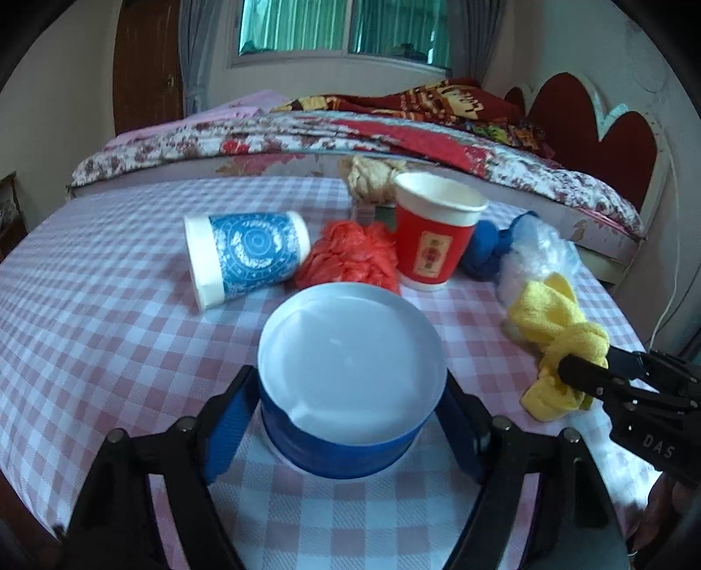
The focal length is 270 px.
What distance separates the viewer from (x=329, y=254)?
0.577 ft

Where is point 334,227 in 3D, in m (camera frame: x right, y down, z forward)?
(-0.005, -0.051, 0.189)

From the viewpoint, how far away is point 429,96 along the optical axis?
3.820 ft

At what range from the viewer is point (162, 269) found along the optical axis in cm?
21.4

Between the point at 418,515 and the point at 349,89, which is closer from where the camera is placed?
the point at 418,515

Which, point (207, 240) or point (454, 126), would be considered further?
point (454, 126)

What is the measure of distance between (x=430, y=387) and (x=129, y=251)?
1.056 feet

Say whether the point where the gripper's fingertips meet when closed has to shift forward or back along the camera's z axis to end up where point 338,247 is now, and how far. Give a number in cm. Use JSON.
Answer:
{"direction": "forward", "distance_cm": 4.5}

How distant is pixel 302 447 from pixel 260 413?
0.172 ft

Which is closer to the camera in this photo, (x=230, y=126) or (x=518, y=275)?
(x=518, y=275)

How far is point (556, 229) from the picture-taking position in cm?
50.6

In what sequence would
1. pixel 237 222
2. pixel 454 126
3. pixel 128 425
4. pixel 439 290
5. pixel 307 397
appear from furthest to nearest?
pixel 454 126 → pixel 439 290 → pixel 237 222 → pixel 128 425 → pixel 307 397

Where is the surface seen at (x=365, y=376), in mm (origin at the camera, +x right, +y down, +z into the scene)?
(8, 26, 88)

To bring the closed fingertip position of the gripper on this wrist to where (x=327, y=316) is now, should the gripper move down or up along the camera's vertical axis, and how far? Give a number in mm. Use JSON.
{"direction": "up", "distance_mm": 28}

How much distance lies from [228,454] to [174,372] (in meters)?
0.094

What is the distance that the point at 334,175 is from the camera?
474mm

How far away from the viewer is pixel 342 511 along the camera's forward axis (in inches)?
3.64

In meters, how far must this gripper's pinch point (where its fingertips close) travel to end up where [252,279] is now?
0.084

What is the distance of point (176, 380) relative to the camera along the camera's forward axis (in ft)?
0.443

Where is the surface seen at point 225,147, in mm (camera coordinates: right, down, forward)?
(-229, -297, 434)

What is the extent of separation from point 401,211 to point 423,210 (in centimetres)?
2.0

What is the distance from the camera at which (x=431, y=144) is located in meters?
0.453

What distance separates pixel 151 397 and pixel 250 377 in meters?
0.085

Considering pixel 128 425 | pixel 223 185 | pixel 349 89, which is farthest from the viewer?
pixel 349 89

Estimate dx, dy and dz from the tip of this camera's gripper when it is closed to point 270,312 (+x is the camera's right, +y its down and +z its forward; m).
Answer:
(-0.050, -0.025, 0.054)

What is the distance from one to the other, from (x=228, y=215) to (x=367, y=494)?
182 millimetres

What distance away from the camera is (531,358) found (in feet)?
0.529
